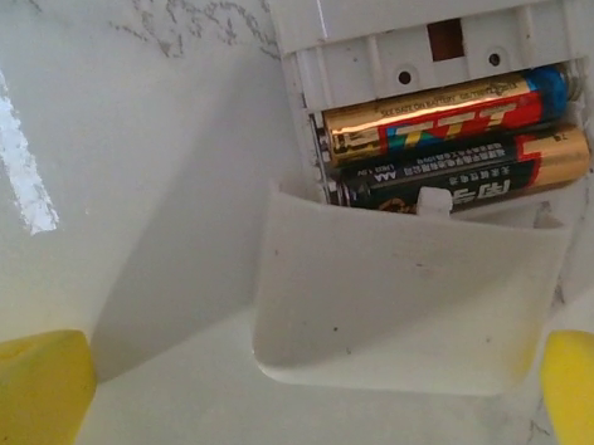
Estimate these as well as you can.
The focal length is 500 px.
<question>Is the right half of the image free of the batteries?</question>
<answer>No.</answer>
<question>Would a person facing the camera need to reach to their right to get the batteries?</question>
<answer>No.</answer>
